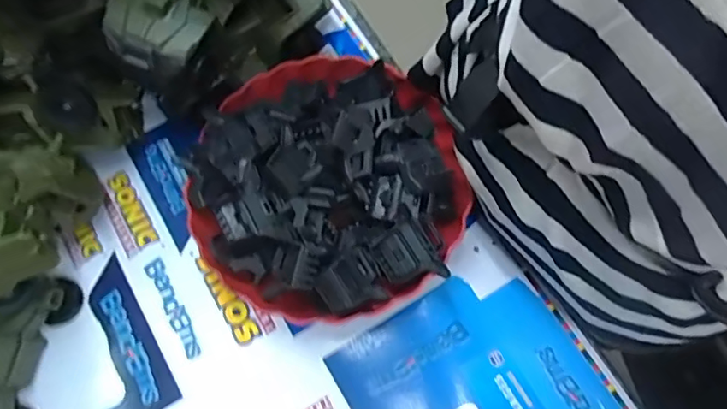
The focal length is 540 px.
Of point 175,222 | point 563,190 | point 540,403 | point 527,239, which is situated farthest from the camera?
point 175,222

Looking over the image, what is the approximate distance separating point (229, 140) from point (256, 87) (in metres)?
0.06

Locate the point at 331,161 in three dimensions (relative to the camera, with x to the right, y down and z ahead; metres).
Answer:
(-0.027, -0.036, 0.453)

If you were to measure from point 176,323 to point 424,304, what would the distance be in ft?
0.74

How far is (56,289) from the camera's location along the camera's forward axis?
18.01 inches

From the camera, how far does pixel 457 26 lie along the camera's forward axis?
1.379 ft

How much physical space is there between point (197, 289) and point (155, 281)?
0.04 meters

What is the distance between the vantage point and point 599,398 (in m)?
0.46

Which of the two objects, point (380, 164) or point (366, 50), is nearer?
point (380, 164)

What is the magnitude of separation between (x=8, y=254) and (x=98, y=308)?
13.0 centimetres

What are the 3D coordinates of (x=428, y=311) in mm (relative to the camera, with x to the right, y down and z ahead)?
(58, 95, 484)

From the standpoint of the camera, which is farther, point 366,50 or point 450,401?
point 366,50

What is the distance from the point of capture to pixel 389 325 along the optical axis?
0.48m

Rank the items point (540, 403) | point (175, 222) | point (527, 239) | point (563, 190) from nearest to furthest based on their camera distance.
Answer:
point (563, 190) < point (527, 239) < point (540, 403) < point (175, 222)

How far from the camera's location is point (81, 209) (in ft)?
1.58

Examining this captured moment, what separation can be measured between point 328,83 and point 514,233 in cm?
23.3

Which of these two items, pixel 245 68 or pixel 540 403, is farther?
pixel 245 68

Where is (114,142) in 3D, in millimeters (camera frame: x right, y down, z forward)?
(-230, -57, 499)

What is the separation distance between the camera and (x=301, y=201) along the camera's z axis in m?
0.45

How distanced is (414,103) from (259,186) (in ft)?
0.54

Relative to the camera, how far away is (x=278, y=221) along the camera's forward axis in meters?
0.47

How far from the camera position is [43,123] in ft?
1.55

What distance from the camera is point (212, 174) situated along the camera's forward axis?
47.2cm
